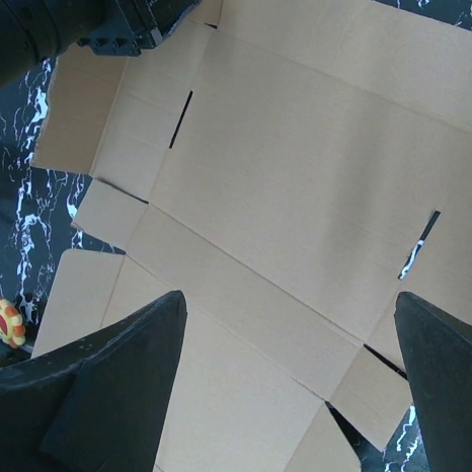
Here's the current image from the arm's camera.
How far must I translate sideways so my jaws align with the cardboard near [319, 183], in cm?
2.4 centimetres to the right

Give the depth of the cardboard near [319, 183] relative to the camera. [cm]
33.4 centimetres

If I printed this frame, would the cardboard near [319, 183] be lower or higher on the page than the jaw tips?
higher

